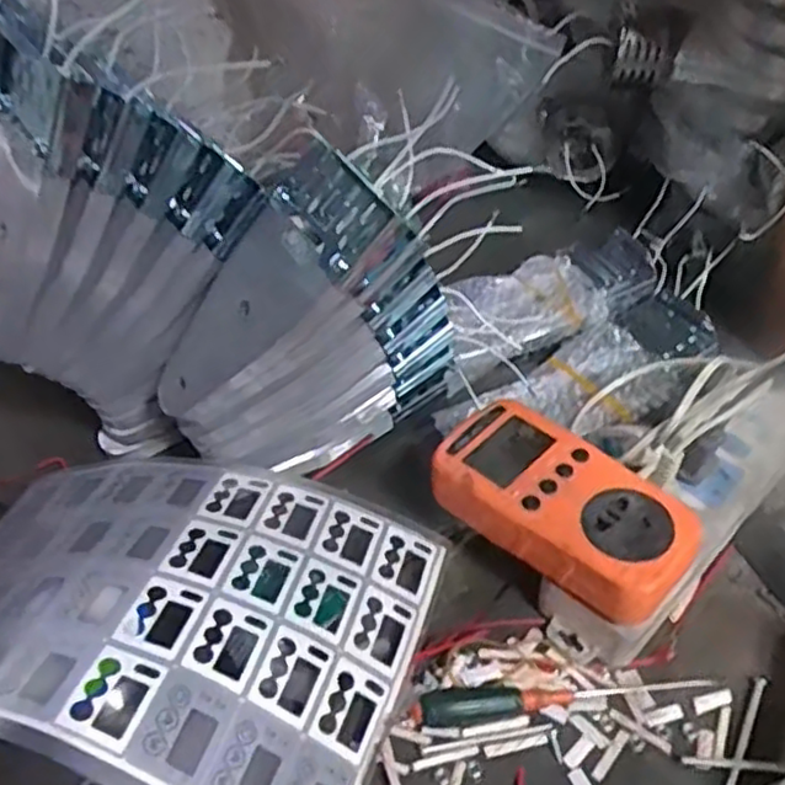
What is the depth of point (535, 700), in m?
0.377
